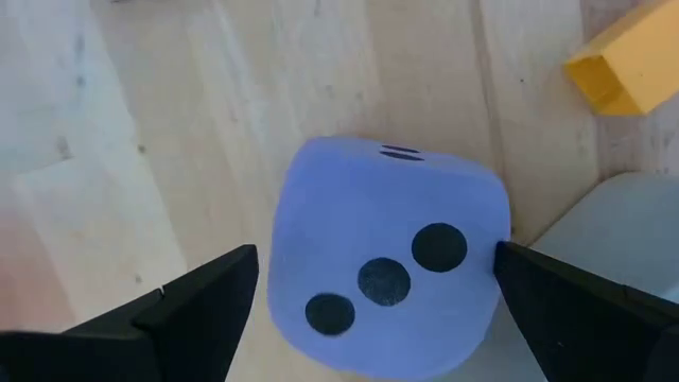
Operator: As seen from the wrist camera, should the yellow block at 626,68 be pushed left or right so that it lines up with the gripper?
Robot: Left.
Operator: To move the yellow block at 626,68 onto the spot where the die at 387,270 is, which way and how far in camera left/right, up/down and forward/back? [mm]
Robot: Left by 94 millimetres, then down by 72 millimetres, then back by 21 millimetres.
